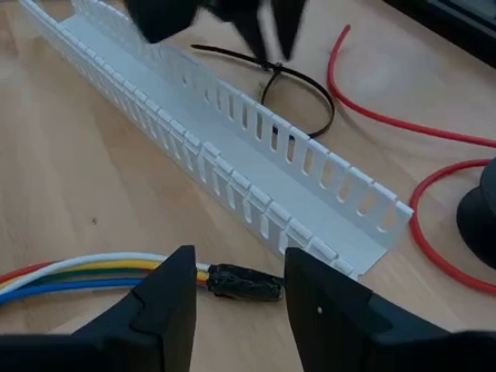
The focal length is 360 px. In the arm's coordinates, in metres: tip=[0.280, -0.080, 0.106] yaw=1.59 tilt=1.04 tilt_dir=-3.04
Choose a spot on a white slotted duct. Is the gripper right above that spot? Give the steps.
White slotted duct: at (217, 133)
Going straight down, the gripper lands at: (246, 361)
Gap right in the image ≈ -0.009 m
Gap up in the image ≈ 0.166 m
Image right, in the arm's axes = (cos(yaw), sin(yaw)) = (cos(1.59), sin(1.59)) = (-0.019, 1.000)
Image up, in the arm's axes = (-sin(yaw), cos(yaw)) = (-1.000, -0.019)
Move = gap right × image right + gap up × image up = -0.009 × (-0.019, 1.000) + 0.166 × (-1.000, -0.019) = (-0.166, -0.012) m
New position = tip + move = (0.280, -0.080) + (-0.166, -0.012) = (0.114, -0.092) m
Distance to move = √((-0.166)² + (-0.012)²) = 0.166 m
Lined up (within 0.02 m)? 0.166 ≥ 0.02, so no
